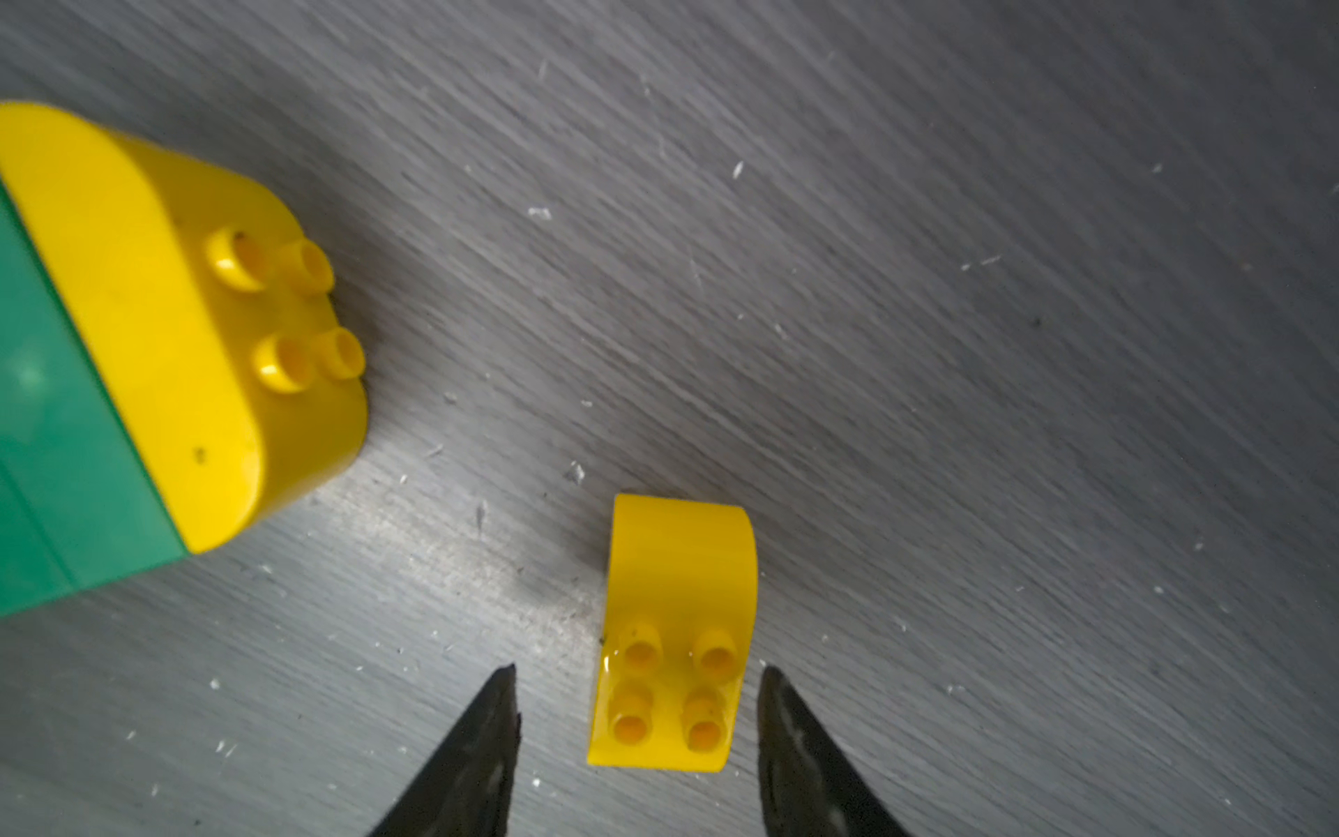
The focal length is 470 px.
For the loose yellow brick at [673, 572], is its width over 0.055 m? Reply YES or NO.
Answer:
NO.
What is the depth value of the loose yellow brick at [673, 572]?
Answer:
97 mm.
